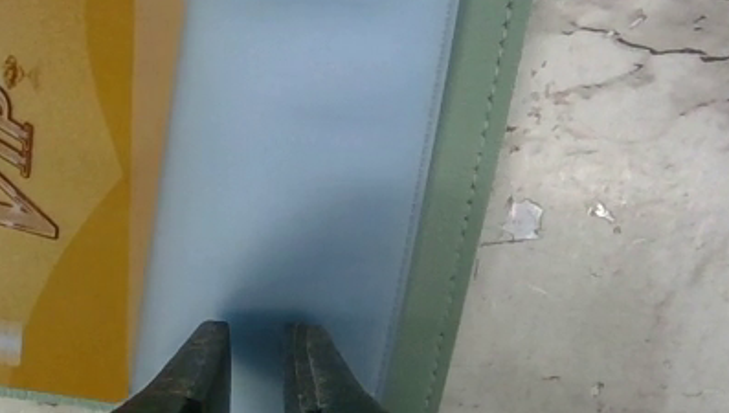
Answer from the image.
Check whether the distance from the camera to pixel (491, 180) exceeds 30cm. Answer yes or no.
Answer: No
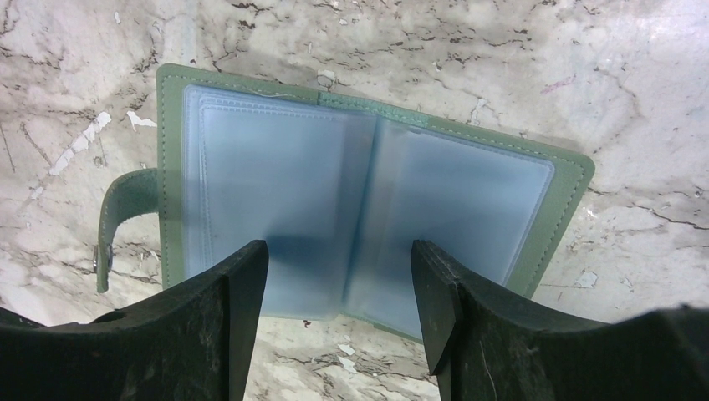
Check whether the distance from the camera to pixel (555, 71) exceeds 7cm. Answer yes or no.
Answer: Yes
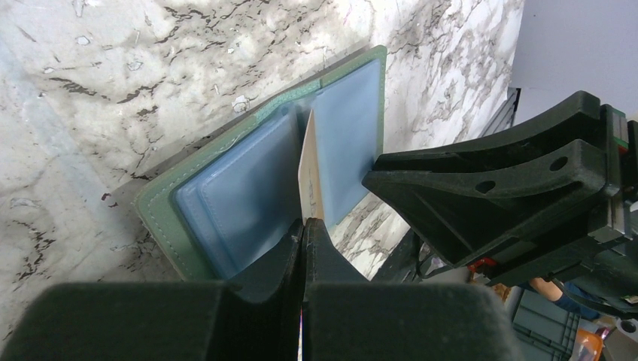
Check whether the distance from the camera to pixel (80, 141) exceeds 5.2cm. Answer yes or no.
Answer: Yes
